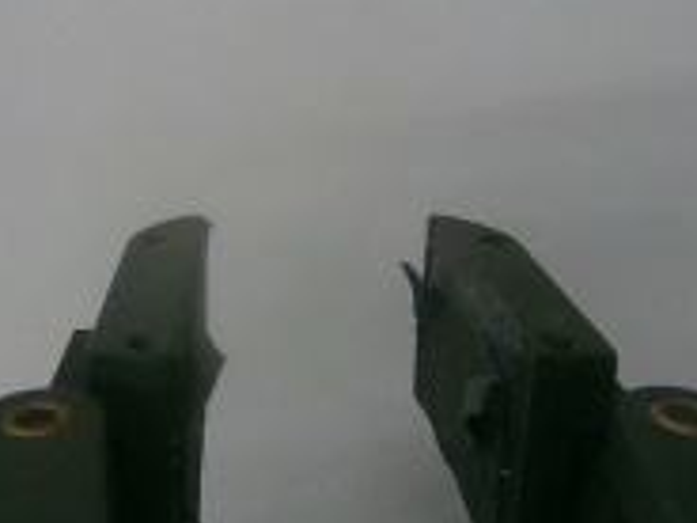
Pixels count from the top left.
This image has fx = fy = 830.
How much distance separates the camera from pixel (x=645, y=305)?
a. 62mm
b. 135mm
b
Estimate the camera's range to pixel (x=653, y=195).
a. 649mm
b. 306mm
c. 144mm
c
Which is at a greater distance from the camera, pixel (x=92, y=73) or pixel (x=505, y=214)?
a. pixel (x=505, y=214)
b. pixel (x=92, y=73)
b
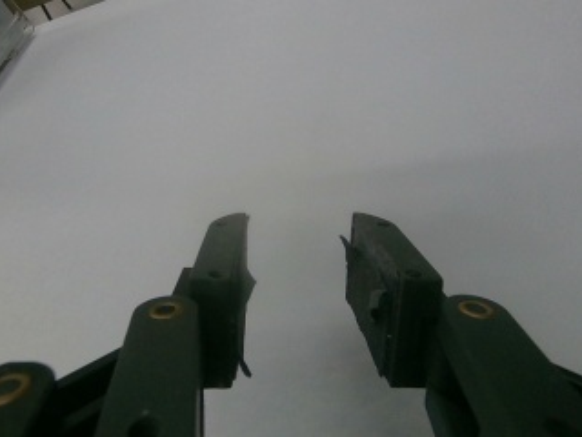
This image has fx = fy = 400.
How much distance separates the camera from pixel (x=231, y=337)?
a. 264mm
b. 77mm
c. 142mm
b
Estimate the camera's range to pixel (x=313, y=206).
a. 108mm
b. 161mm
b
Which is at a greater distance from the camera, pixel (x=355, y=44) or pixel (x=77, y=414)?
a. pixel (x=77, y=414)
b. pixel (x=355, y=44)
b
